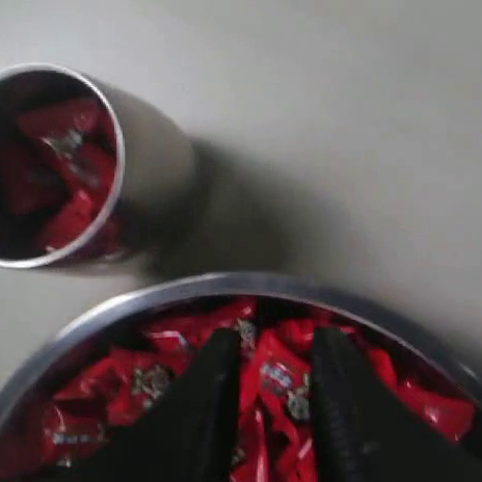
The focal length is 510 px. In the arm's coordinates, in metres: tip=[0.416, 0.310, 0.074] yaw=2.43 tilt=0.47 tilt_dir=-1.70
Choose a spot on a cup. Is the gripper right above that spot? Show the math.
Cup: pixel (155, 167)
Where the gripper would land: (323, 320)
Gap right in the image ≈ -0.050 m
Gap up in the image ≈ 0.052 m
Image right, in the arm's axes = (cos(yaw), sin(yaw)) = (cos(2.43), sin(2.43)) = (-0.757, 0.653)
Image up, in the arm's axes = (-sin(yaw), cos(yaw)) = (-0.653, -0.757)
Move = gap right · image right + gap up · image up = -0.050 · (-0.757, 0.653) + 0.052 · (-0.653, -0.757) = (0.004, -0.072) m
New position = tip + move = (0.416, 0.310) + (0.004, -0.072) = (0.420, 0.238) m
Length of the move = √(0.004² + (-0.072)²) = 0.072 m
Lined up (within 0.02 m)? 0.072 ≥ 0.02, so no
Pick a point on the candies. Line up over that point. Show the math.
Candies: pixel (436, 410)
Where the gripper would land: (323, 320)
Gap right in the image ≈ 0.039 m
Gap up in the image ≈ -0.027 m
Image right, in the arm's axes = (cos(yaw), sin(yaw)) = (cos(2.43), sin(2.43)) = (-0.757, 0.653)
Image up, in the arm's axes = (-sin(yaw), cos(yaw)) = (-0.653, -0.757)
Move = gap right · image right + gap up · image up = 0.039 · (-0.757, 0.653) + (-0.027) · (-0.653, -0.757) = (-0.012, 0.046) m
New position = tip + move = (0.416, 0.310) + (-0.012, 0.046) = (0.404, 0.356) m
Length of the move = √((-0.012)² + 0.046²) = 0.048 m
Already lined up (within 0.02 m)? 0.048 ≥ 0.02, so no
